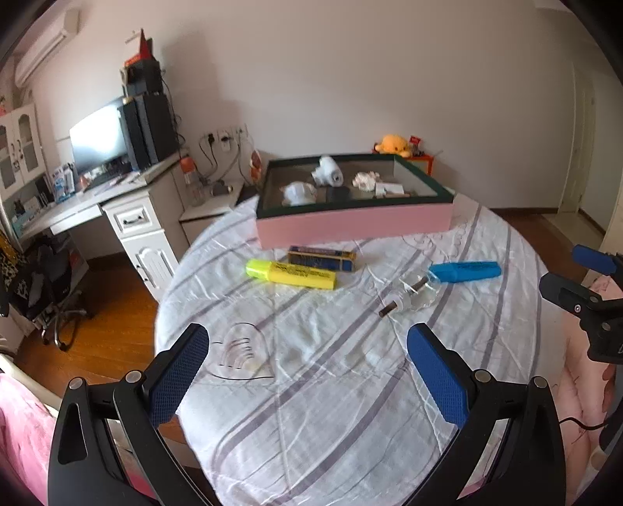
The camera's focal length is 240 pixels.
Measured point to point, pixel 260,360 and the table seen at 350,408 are 0.084 m apart.
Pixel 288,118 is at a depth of 1.169 m.
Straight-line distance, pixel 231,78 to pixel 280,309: 1.315 m.
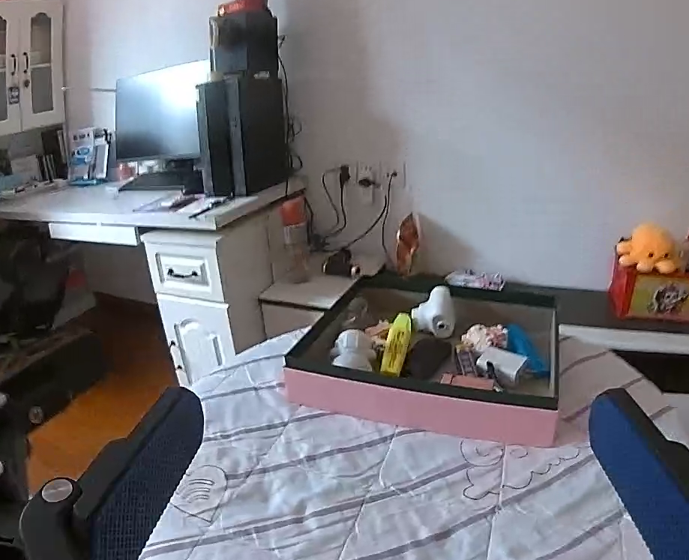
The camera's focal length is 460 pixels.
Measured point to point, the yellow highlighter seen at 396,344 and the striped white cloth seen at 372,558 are 0.261 m apart.
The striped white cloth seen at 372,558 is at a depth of 0.299 m.
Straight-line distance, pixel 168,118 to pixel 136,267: 0.881 m.
